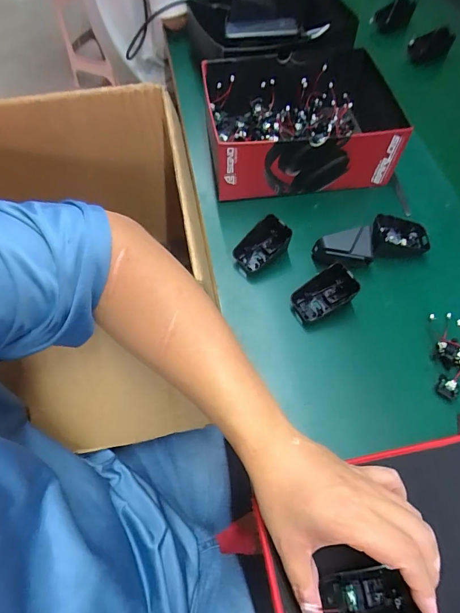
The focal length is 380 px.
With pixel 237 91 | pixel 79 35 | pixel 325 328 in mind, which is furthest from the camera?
pixel 79 35

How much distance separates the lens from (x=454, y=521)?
328 mm

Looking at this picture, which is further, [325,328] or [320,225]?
[320,225]

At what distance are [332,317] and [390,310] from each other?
0.064m

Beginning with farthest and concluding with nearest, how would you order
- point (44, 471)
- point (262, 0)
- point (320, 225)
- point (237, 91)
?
point (262, 0)
point (237, 91)
point (320, 225)
point (44, 471)

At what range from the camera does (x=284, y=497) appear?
11.43 inches

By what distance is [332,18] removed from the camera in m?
0.633

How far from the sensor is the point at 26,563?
0.265 m

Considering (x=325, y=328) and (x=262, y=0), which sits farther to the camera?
(x=262, y=0)

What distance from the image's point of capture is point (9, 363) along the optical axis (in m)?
0.385

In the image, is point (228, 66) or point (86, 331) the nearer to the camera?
point (86, 331)

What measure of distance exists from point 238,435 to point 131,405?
162mm

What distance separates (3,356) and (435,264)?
1.531 ft

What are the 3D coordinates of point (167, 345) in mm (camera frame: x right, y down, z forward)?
(-53, 34, 320)

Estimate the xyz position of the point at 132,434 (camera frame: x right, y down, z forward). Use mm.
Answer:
(-115, 151, 440)

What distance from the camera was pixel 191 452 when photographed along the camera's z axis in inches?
19.73

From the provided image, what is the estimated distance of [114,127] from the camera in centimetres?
57.3

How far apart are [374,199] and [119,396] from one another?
1.355 ft

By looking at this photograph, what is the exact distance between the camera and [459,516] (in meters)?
0.329

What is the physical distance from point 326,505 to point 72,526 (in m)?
0.218

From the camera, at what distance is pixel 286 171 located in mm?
480

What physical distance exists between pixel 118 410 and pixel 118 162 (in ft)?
1.326

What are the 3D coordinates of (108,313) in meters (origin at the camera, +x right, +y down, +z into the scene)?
(-0.103, 0.006, 0.317)
